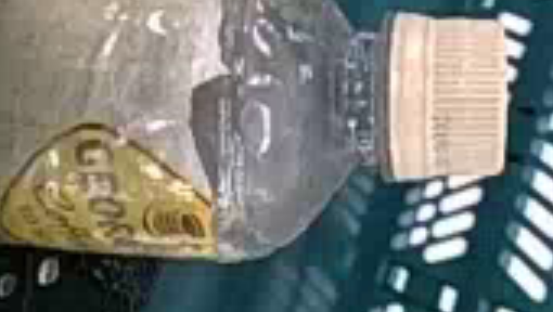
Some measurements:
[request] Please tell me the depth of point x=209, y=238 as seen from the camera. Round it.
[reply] About 0.13 metres from the camera.
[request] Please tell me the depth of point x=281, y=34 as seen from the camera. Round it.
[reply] About 0.13 metres from the camera.
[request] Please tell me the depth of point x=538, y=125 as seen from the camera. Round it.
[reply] About 0.32 metres from the camera.
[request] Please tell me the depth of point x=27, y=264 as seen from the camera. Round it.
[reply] About 0.15 metres from the camera.
